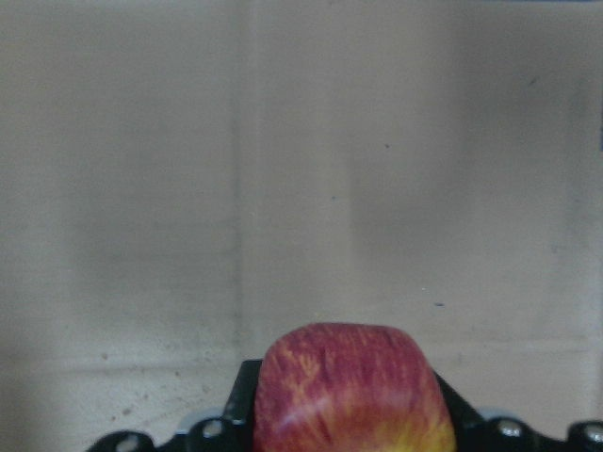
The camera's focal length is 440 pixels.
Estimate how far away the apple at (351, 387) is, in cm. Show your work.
True size ≈ 5.0 cm
Edge pixels: (257, 387), (438, 387)
Apparent size = 438 − 257 = 181 px
Distance from the camera = focal length × true size / apparent size = 440 × 5.0 / 181 = 12.2 cm
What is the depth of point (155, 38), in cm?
26.7
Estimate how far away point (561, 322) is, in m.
0.301
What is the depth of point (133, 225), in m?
0.274
